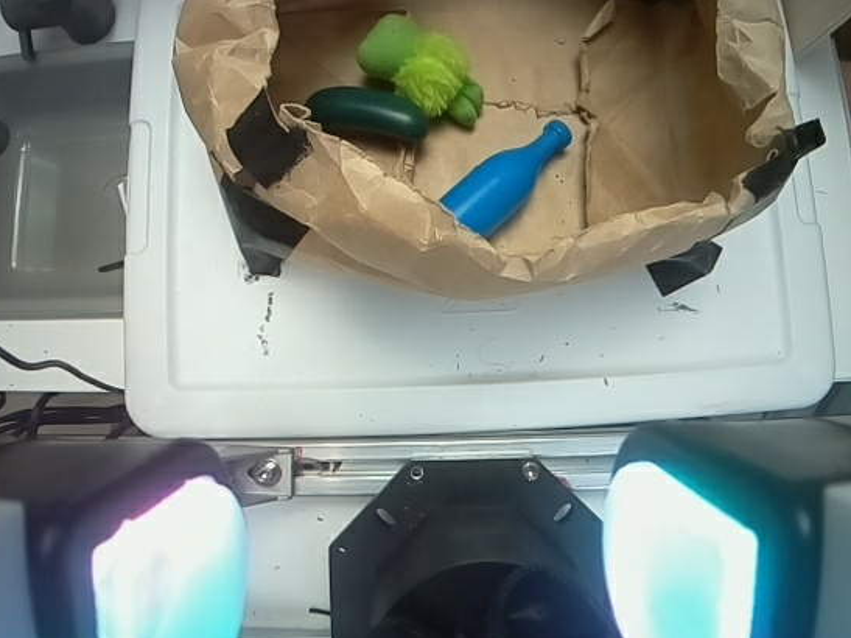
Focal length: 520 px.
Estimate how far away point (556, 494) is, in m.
0.260
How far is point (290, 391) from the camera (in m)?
0.285
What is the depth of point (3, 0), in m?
0.293
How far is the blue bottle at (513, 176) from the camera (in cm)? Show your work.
Physical size ≈ 2.9 cm
Endpoints: (495, 155), (530, 195)
Apparent size = √((530 - 495)² + (195 - 155)²) = 53 px
Depth = focal length × physical size / apparent size = 520 × 2.9 / 53 = 28.5 cm
